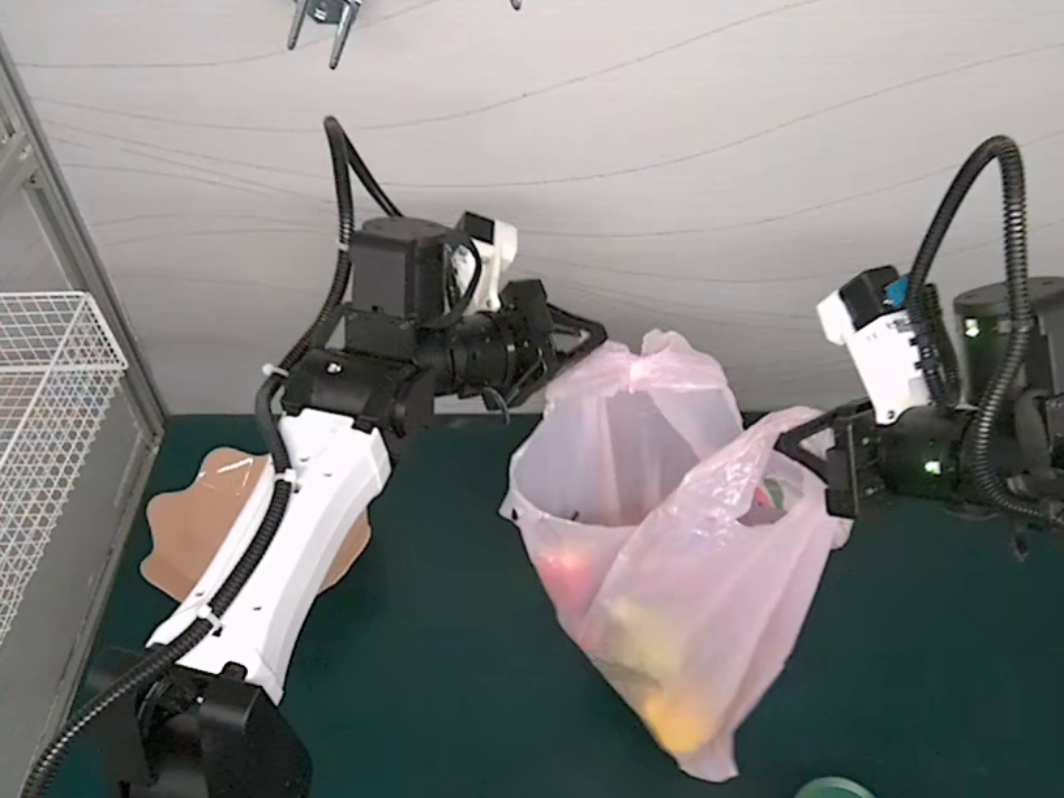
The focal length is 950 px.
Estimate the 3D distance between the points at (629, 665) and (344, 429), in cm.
37.3
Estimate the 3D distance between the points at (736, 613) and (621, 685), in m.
0.21
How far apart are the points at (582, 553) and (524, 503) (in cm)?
8.6
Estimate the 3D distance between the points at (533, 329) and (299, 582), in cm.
27.3
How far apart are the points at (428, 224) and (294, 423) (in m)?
0.18
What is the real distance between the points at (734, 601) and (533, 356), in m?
0.25
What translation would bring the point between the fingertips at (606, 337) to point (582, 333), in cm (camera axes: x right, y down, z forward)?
-2.1, -0.1, -1.0
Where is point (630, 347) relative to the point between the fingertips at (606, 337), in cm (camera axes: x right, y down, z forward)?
1.8, 1.3, -3.0
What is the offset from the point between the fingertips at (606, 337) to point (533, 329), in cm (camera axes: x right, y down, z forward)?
-5.7, 0.9, -8.3
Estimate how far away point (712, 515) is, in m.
0.71
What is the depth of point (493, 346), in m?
0.71
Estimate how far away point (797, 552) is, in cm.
69.2
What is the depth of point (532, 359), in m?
0.70
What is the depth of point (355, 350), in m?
0.65
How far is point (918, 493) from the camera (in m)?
0.58
